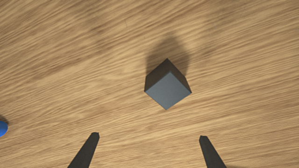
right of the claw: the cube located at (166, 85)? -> yes
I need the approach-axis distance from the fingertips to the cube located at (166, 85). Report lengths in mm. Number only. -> 29
